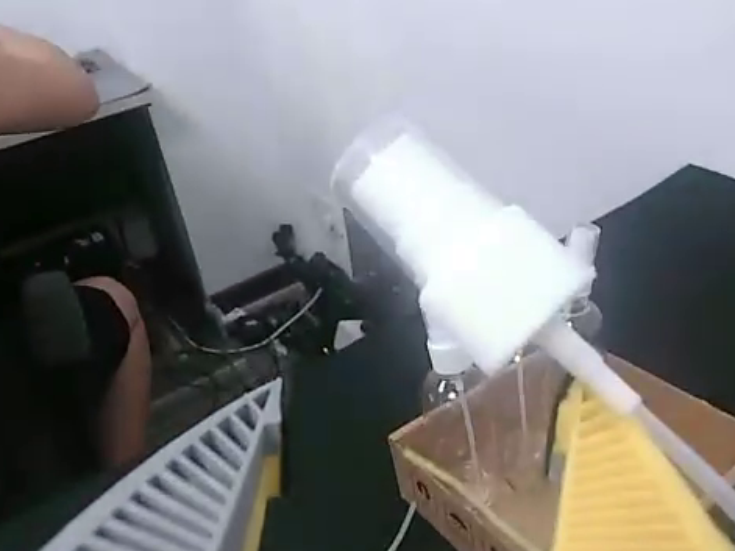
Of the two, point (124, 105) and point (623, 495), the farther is point (124, 105).
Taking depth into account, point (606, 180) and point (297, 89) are 86.7 cm apart.
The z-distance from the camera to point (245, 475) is 10.8 cm.
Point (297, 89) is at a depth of 159.5 cm.
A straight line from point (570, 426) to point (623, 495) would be 2.0 cm long.
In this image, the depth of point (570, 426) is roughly 11.7 cm.
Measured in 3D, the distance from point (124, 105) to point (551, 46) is 101.2 cm.
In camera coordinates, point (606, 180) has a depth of 93.0 cm.
